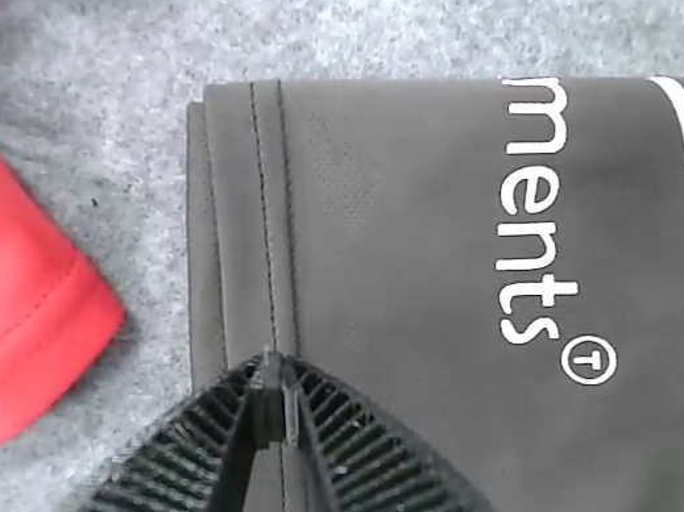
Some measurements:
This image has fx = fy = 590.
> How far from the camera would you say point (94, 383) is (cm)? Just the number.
15.2
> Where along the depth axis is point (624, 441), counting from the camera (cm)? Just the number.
14.7
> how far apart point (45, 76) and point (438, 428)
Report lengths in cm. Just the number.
13.6
